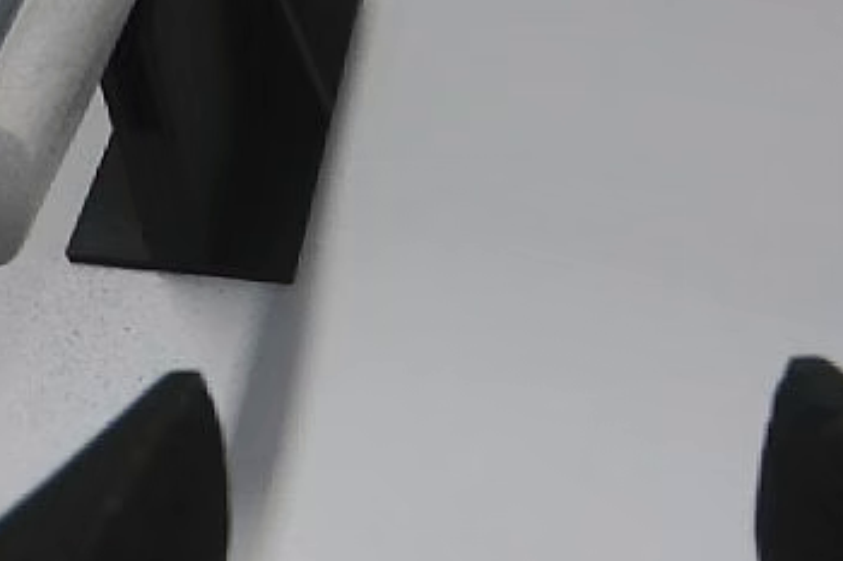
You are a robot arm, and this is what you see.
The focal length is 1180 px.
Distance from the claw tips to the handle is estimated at 0.191 metres.
